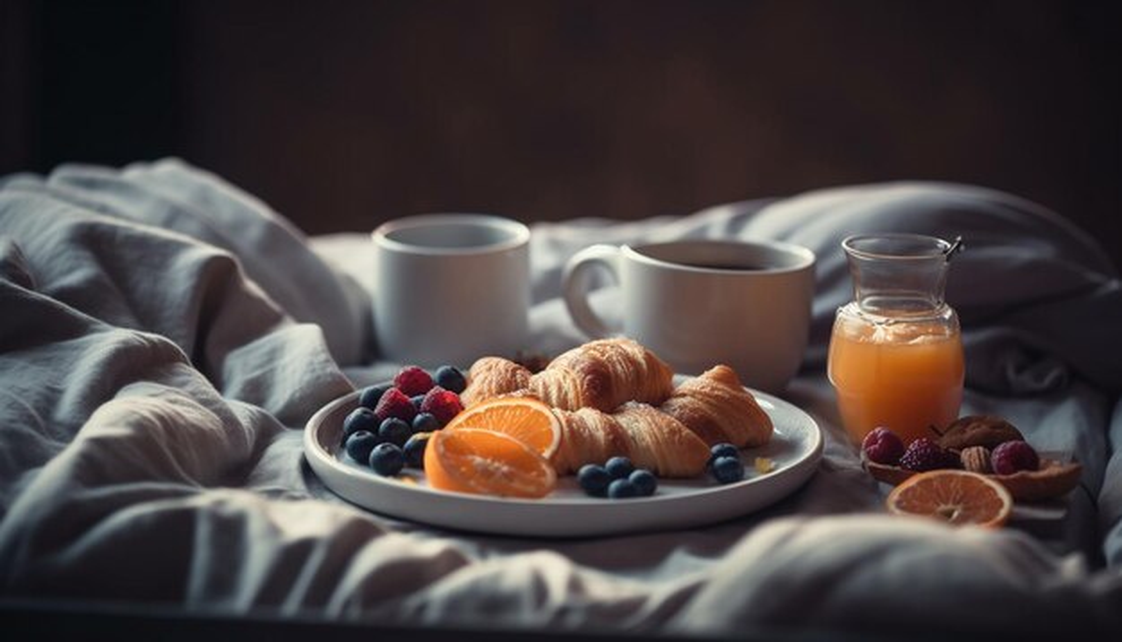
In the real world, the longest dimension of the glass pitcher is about 11 cm.
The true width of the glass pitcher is 7 cm.
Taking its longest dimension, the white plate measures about 23 cm.
